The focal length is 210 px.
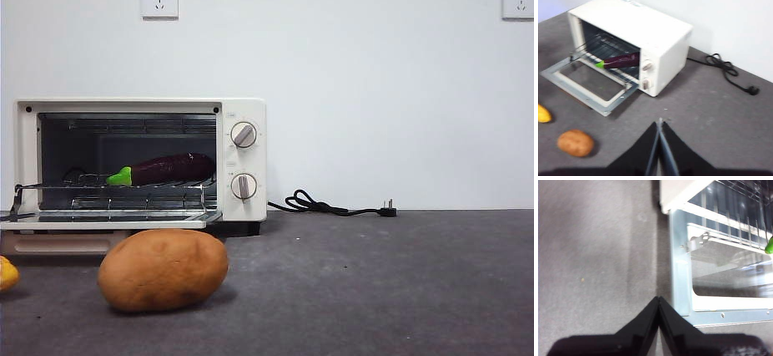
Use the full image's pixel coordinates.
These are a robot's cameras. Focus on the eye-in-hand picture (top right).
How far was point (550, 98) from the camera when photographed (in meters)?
0.704

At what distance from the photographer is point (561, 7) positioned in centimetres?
132.0

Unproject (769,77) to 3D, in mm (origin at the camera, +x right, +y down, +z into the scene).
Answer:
(458, -41, 856)

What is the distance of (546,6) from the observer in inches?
55.53

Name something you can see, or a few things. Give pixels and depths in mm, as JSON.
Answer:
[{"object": "table", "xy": [742, 124], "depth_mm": 701}, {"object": "eggplant", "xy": [621, 59], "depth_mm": 684}, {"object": "oven", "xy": [647, 25], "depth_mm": 679}]

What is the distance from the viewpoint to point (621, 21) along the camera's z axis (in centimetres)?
67.9

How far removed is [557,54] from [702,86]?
1.887 feet

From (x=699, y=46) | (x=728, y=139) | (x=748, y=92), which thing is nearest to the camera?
(x=728, y=139)

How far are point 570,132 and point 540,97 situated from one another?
0.703 feet

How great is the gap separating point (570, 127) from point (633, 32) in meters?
0.336

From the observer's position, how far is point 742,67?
892 mm

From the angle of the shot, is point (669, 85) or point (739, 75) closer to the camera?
point (669, 85)

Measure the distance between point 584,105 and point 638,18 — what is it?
33.4 centimetres

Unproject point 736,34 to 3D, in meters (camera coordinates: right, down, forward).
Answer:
(0.313, -0.206, 0.816)

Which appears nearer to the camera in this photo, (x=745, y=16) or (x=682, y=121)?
(x=682, y=121)

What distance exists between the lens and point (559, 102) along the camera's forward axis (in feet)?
2.292

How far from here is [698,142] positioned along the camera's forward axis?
643mm

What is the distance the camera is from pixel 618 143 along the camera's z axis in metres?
0.617
